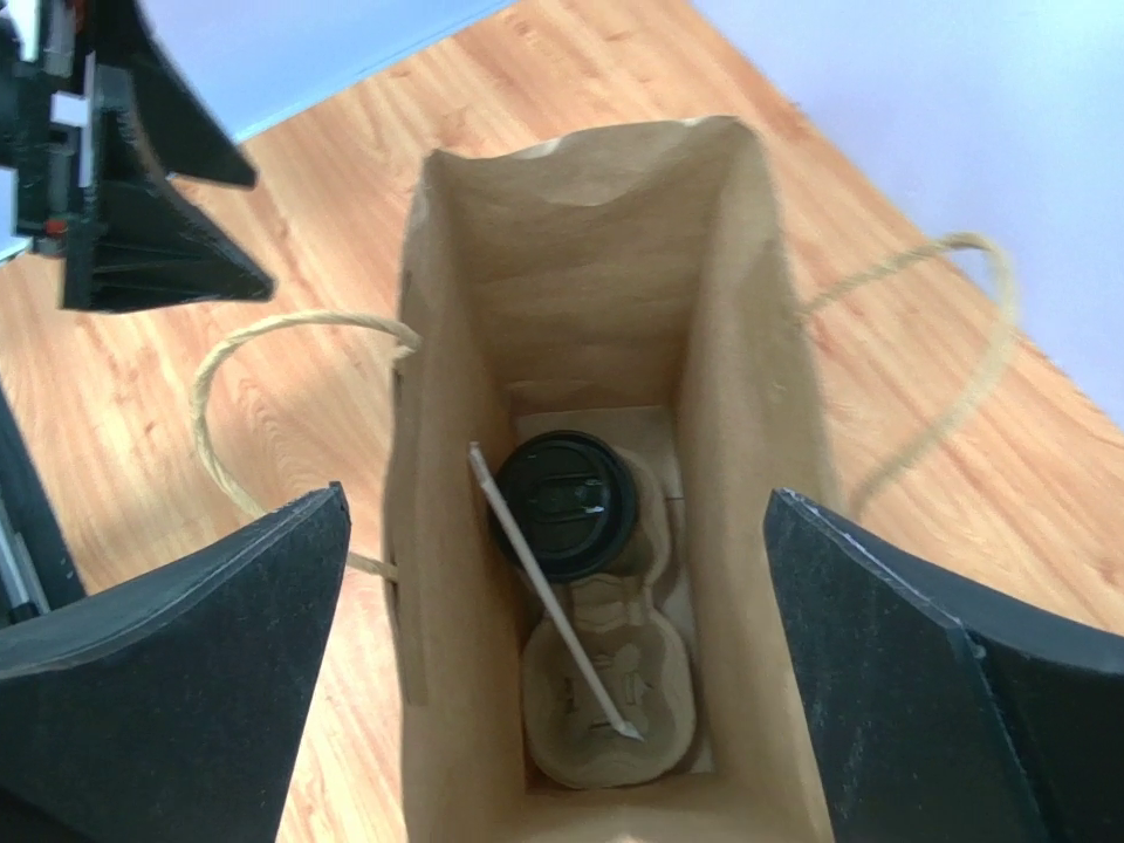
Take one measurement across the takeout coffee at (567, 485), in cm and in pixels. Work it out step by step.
Real size ≈ 9.0 cm
Edge pixels: (543, 433), (608, 572)
Size in the image = √((608 - 543)² + (572 - 433)²) = 153 px
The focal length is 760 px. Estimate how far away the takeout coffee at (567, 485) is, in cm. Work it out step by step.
Distance = focal length · real size / size in the image = 760 · 9.0 / 153 = 44.7 cm
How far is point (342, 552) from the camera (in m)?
0.147
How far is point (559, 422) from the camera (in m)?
0.543
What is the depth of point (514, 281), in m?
0.390
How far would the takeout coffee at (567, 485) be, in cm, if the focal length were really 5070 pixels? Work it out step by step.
Distance = focal length · real size / size in the image = 5070 · 9.0 / 153 = 298.2 cm
